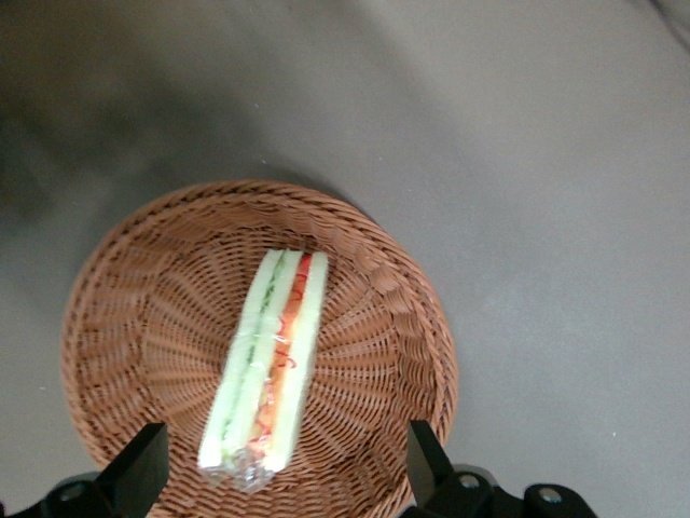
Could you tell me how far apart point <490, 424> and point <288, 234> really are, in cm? 23.4
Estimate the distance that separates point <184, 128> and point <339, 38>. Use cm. 13.8
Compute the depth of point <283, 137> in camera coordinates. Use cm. 32.4
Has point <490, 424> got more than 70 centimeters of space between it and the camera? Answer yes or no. No.
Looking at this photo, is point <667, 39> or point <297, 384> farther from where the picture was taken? point <667, 39>
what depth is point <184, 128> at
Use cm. 32.7
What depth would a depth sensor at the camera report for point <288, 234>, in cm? 32.4
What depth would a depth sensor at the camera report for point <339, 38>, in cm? 31.0
